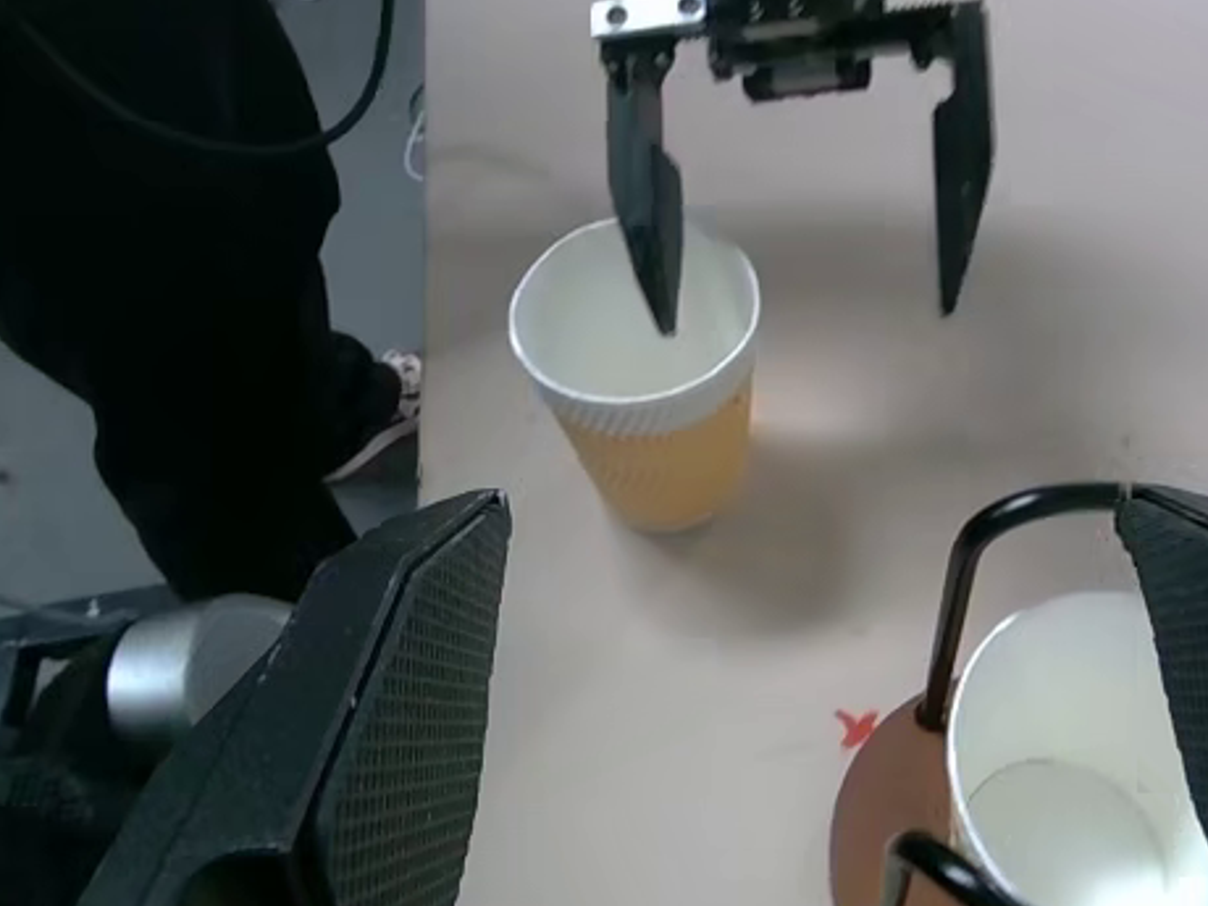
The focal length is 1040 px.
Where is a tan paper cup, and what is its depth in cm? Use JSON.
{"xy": [649, 408], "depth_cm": 27.9}
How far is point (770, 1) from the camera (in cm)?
25.2
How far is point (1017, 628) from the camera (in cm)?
22.2
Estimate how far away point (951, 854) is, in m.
0.174
